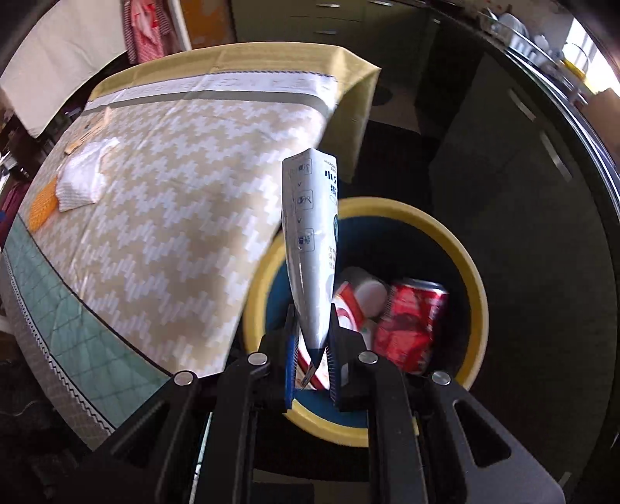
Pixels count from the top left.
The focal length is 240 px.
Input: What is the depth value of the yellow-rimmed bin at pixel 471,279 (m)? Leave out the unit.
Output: 0.204
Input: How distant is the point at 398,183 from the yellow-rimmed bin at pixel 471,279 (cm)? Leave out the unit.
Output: 91.7
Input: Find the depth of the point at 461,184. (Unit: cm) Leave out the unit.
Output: 64.7
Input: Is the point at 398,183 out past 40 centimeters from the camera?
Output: yes
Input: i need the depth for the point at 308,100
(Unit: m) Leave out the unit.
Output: 0.232
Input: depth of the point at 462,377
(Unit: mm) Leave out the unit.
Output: 168
